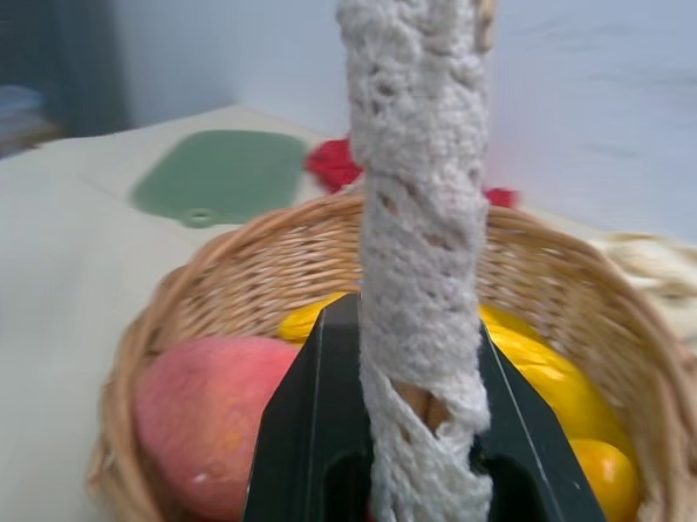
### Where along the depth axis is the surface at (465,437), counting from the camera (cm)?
5.9cm

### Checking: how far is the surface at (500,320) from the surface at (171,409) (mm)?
174mm

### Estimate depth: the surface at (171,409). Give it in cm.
15.0cm

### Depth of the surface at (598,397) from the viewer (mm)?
213mm

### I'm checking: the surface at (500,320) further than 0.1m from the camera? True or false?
true

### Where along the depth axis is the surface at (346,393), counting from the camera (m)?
0.064m

